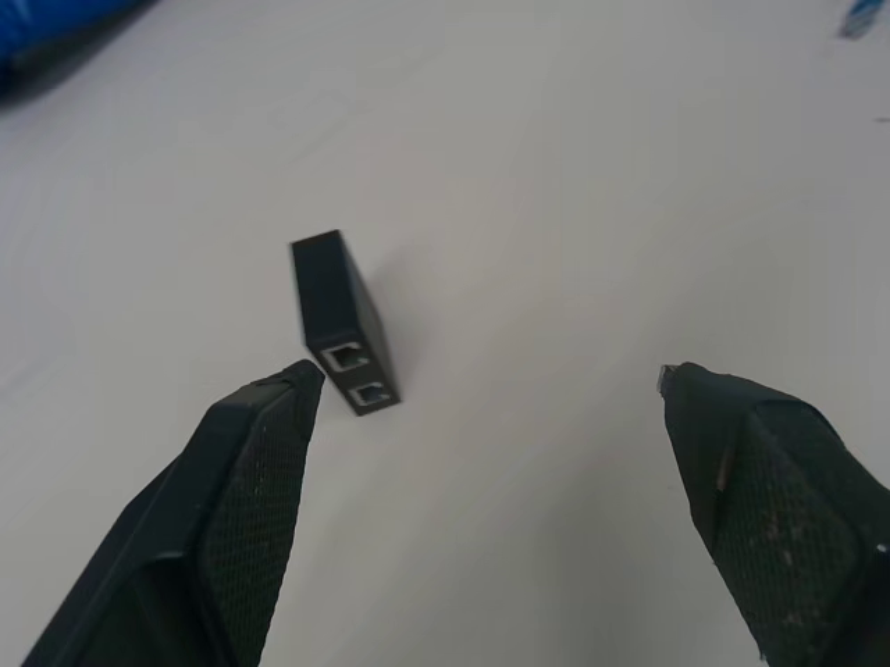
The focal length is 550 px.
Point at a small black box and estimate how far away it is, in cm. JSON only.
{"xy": [344, 336], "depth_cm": 16.6}
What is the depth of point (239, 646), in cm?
6.6
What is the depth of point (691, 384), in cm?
8.9
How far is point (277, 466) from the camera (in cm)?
7.8
